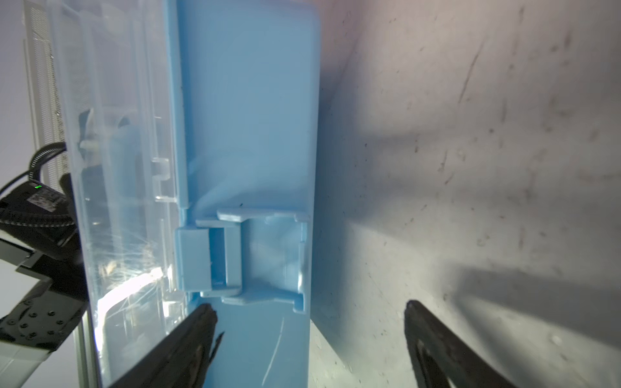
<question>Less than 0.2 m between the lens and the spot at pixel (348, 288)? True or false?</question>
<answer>true</answer>
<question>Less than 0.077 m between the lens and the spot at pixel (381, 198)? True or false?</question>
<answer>false</answer>
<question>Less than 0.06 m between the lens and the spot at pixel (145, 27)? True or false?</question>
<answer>false</answer>
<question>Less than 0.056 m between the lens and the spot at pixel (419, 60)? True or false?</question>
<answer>false</answer>
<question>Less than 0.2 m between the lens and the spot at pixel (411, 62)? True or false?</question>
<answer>true</answer>
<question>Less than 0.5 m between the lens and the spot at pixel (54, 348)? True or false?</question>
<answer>true</answer>
